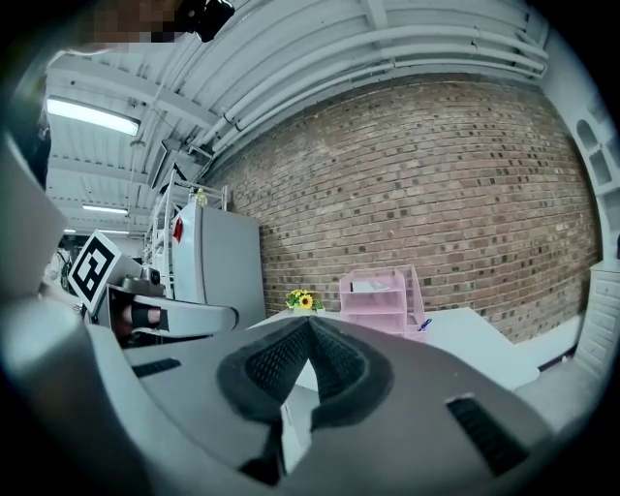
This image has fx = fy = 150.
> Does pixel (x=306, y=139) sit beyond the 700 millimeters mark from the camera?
yes
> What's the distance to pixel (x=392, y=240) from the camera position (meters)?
0.782 meters
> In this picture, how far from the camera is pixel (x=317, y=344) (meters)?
0.088 meters
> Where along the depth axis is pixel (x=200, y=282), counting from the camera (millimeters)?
688 millimeters
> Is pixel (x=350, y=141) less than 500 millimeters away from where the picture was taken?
no
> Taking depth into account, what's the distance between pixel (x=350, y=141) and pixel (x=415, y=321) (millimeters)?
1184 millimeters
